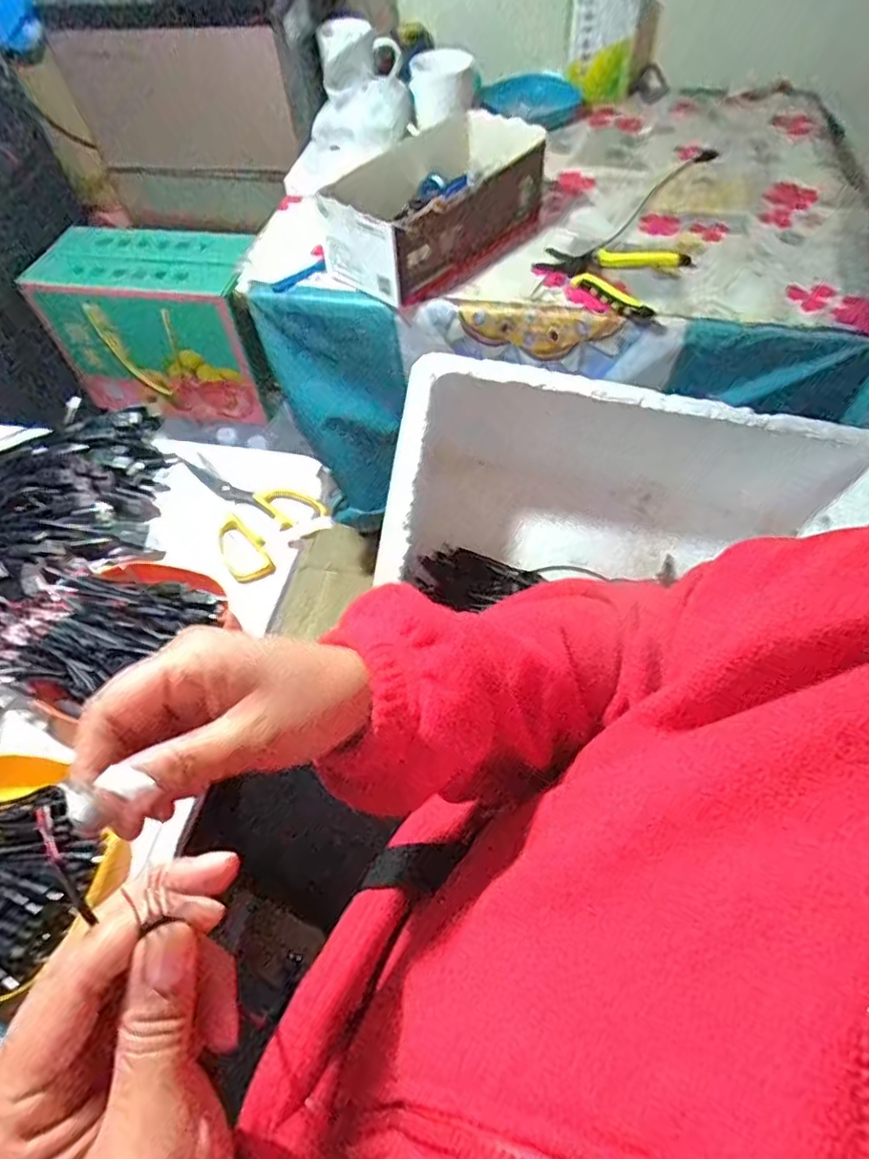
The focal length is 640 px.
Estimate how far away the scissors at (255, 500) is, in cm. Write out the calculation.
Edge pixels: (171, 441), (327, 524)
Physical span across the line of sight ≈ 16.3 cm
Span in the image = √((327 - 171)² + (524 - 441)²) = 177 px
Distance = focal length · physical span / span in the image = 640 · 16.3 / 177 = 58.9 cm
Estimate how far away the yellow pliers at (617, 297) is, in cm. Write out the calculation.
Edge pixels: (536, 262), (684, 268)
Physical span across the line of sight ≈ 16.8 cm
Span in the image = √((684 - 536)² + (268 - 262)²) = 148 px
Distance = focal length · physical span / span in the image = 640 · 16.8 / 148 = 72.6 cm
